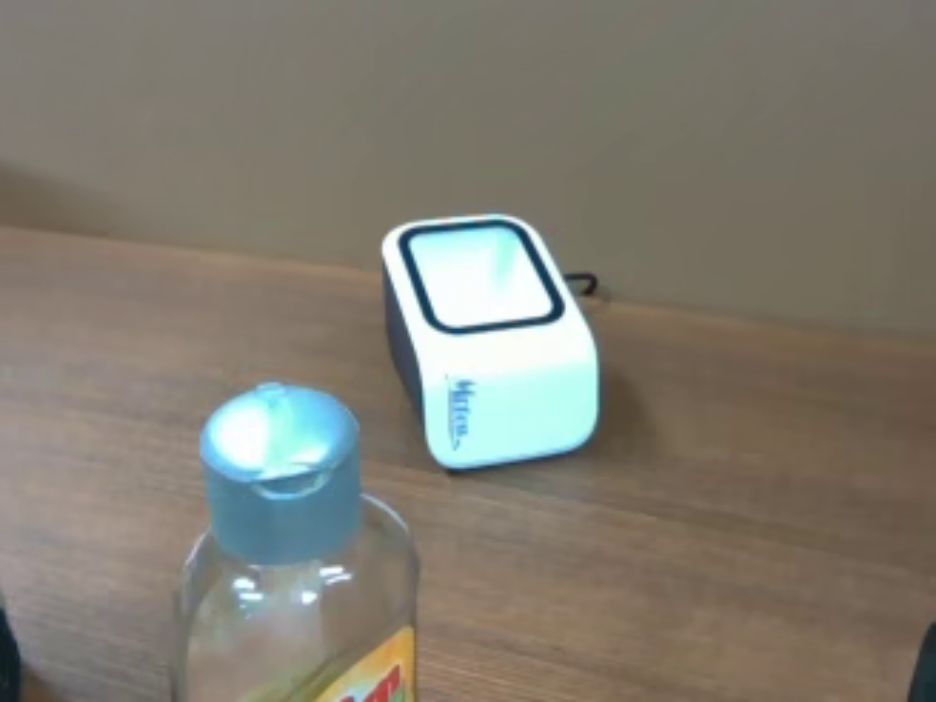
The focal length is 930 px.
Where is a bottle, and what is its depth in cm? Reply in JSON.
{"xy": [292, 672], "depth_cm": 18.7}
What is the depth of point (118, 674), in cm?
33.4
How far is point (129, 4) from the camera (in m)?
0.645
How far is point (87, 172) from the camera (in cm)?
72.0
